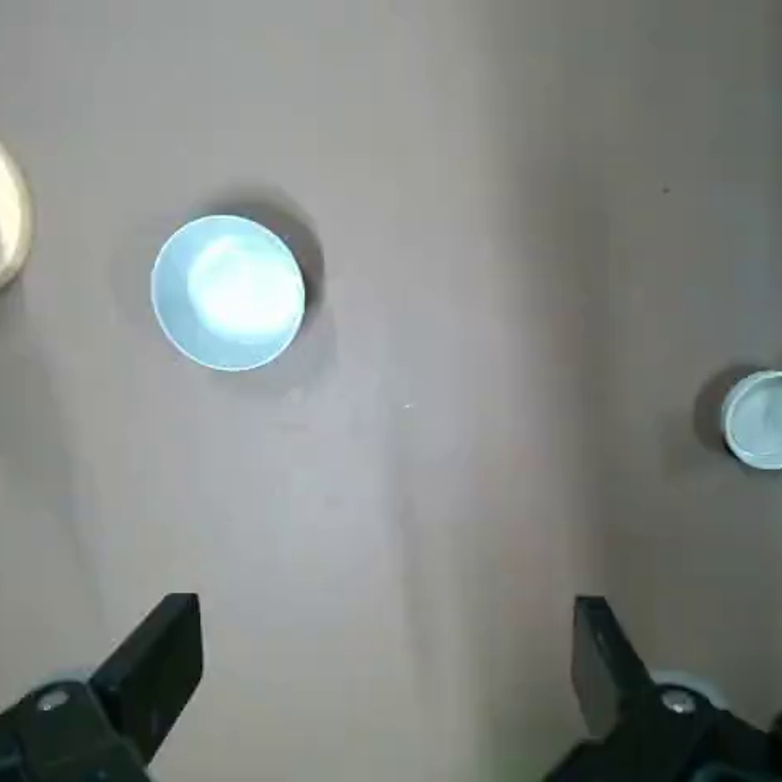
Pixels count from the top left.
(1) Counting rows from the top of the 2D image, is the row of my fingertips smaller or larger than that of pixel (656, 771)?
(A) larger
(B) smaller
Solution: B
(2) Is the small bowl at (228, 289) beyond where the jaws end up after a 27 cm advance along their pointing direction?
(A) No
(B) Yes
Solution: B
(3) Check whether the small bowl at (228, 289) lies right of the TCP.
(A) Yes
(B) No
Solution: B
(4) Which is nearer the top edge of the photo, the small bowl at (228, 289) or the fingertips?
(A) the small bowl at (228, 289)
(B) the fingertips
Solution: A
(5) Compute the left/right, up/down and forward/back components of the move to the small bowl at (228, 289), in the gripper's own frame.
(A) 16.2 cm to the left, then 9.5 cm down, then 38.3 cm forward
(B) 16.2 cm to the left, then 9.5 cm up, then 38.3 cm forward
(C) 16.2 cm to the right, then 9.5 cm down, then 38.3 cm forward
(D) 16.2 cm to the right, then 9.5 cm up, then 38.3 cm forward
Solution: B
